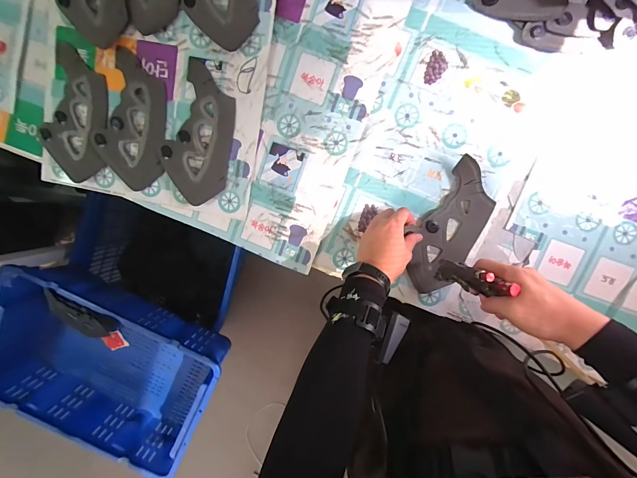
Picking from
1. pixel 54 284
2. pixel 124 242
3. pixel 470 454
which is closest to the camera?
pixel 470 454

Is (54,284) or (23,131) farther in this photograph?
(54,284)

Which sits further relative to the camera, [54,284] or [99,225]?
[99,225]

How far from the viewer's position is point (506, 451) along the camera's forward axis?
0.293 m

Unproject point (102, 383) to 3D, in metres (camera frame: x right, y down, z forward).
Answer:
(-0.742, 0.497, 1.024)

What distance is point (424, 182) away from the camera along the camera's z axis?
0.507 m

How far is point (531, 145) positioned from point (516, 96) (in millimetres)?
82

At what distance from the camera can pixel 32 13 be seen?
53.3 centimetres

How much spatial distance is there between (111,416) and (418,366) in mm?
1060

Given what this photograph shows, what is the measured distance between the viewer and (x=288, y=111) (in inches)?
19.86

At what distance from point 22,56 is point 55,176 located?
218 mm

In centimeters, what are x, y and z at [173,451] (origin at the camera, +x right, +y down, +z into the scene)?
(-42.9, 62.7, 88.2)

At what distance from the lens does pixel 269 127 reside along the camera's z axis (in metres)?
0.512

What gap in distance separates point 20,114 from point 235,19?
445mm

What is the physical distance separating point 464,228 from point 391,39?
32.9 centimetres

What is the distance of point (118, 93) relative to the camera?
0.532 meters

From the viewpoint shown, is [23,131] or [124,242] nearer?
[23,131]

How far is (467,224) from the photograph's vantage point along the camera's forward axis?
0.507m

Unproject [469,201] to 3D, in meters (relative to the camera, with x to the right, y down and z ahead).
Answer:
(0.252, -0.062, 0.498)

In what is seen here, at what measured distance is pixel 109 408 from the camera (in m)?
1.002

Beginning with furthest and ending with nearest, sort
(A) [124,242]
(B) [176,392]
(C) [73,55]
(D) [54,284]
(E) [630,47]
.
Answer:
1. (A) [124,242]
2. (B) [176,392]
3. (D) [54,284]
4. (C) [73,55]
5. (E) [630,47]

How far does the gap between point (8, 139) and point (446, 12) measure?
0.816m

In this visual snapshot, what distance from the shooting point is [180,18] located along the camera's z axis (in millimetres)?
500
